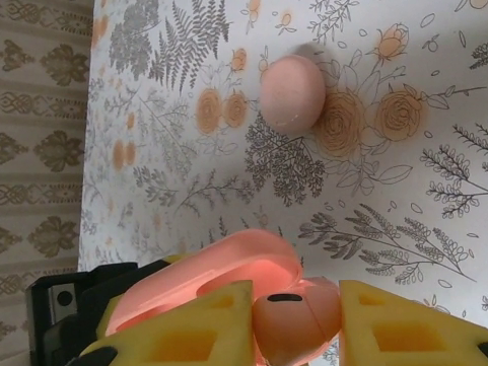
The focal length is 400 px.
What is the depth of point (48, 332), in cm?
14.6
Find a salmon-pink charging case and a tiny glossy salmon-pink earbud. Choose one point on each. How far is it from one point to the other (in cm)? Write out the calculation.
Salmon-pink charging case: at (255, 255), depth ≈ 9.8 cm
Tiny glossy salmon-pink earbud: at (298, 319), depth ≈ 8.3 cm
Gap across the image ≈ 1.4 cm
Depth gap = 9.8 − 8.3 = 1.5 cm
Straight-line distance = √(gap across the image² + depth gap²) = √(1.4² + 1.5²) = 2.1 cm
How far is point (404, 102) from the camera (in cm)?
20.4
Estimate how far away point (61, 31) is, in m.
0.641
